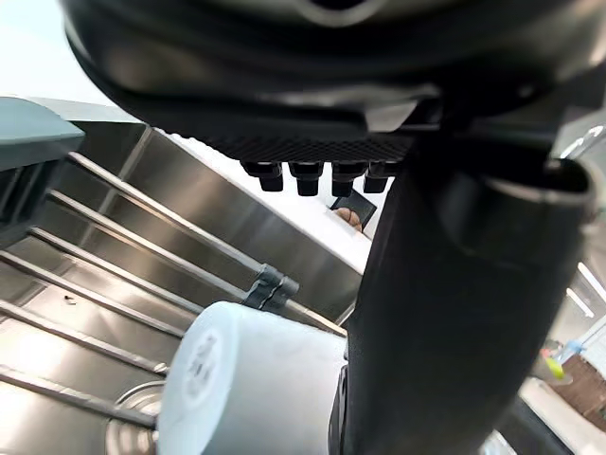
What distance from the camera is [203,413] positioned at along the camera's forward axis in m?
0.109

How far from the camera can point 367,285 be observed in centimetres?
6.8

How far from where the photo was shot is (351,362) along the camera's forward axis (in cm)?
7.7

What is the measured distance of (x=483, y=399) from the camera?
0.055 metres

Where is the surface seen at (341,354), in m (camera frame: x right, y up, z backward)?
(0.012, -0.055, -0.137)

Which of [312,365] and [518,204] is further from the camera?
[312,365]

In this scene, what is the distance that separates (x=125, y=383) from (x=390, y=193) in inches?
7.13

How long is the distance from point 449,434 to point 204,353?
107 mm

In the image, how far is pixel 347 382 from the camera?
0.277 ft

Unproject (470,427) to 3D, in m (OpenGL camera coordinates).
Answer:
(0.032, -0.039, -0.059)

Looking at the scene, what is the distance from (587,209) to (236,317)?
0.119 metres

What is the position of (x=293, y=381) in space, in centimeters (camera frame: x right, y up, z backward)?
(-0.9, -5.9, -11.7)

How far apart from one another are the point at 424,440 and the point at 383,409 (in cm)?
1.1

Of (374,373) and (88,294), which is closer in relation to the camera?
(374,373)

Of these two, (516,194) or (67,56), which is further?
(67,56)

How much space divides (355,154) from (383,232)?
0.81 inches

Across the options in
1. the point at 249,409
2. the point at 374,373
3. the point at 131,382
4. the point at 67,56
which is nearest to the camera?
the point at 374,373

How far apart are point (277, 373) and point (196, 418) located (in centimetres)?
3.5

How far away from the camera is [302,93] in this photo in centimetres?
4.6

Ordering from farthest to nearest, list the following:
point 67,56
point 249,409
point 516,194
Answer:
1. point 67,56
2. point 249,409
3. point 516,194

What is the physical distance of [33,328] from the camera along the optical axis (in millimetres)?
150

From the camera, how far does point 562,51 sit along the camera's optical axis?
0.124 ft

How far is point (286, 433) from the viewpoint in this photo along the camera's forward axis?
0.352ft
